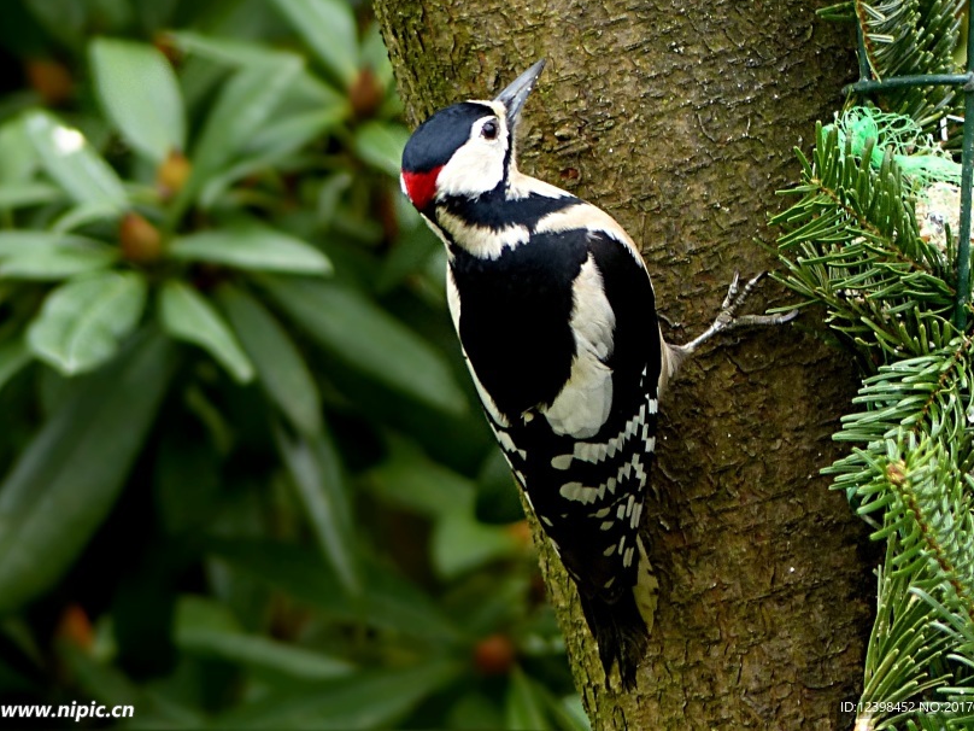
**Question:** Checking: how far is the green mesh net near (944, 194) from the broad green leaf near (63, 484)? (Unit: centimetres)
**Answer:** 41 cm or so.

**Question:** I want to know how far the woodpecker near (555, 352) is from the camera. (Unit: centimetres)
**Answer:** Approximately 62 cm.

